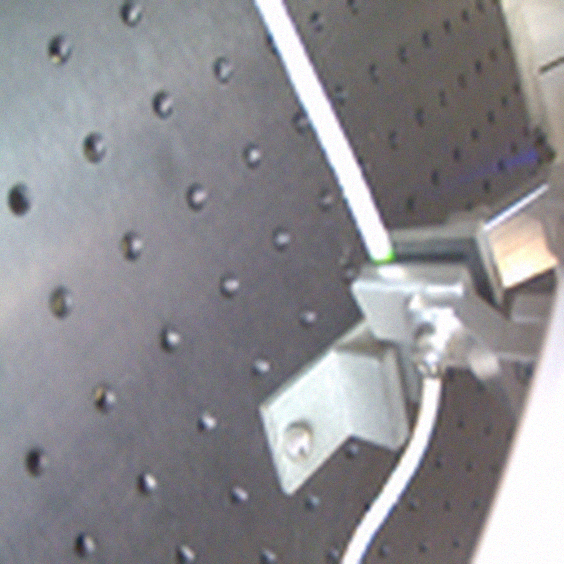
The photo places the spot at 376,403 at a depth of 0.16 meters.
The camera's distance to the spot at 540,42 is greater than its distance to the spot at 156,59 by 0.54 meters.
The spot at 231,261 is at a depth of 0.15 meters.
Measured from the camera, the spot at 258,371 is 0.16 meters away.
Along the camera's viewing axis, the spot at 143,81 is 0.13 meters out.
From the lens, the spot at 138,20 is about 0.13 meters away.
